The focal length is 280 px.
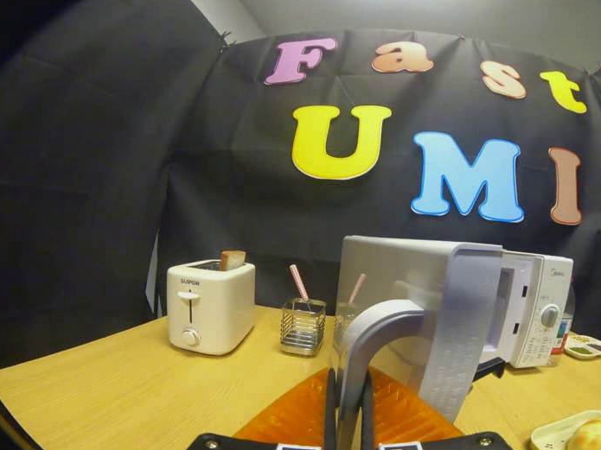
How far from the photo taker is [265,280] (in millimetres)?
846

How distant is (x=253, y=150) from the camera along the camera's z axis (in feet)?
2.95

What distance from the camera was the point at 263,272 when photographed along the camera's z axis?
85.0cm

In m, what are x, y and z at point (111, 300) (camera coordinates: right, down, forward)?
(-0.619, 0.240, 0.726)

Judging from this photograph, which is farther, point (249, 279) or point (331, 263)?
point (331, 263)

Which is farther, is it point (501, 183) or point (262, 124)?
point (262, 124)

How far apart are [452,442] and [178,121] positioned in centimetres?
115.5

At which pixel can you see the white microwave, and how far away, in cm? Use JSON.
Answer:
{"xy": [538, 308], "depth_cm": 31.9}

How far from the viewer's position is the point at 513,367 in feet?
1.12

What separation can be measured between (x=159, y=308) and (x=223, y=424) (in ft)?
2.72

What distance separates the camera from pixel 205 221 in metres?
0.91

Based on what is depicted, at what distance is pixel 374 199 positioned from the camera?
0.78 meters

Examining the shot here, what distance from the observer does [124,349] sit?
0.39 metres

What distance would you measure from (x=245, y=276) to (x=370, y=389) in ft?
1.51

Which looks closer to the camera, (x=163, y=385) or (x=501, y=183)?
(x=163, y=385)

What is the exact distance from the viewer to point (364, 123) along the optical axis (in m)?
0.83

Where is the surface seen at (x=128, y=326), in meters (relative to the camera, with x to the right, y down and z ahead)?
(-0.613, 0.365, 0.784)

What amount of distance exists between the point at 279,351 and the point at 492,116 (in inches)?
38.72
